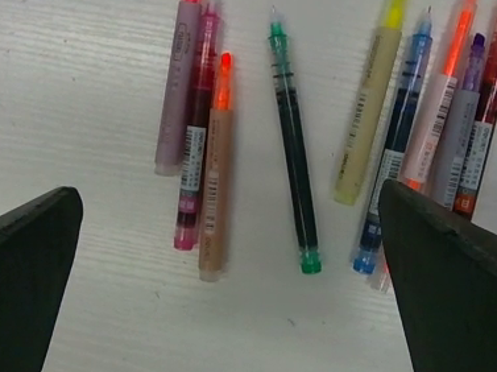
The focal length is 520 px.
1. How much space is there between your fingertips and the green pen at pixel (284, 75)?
Approx. 10 centimeters
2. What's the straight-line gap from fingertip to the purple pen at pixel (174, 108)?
Approx. 10 centimeters
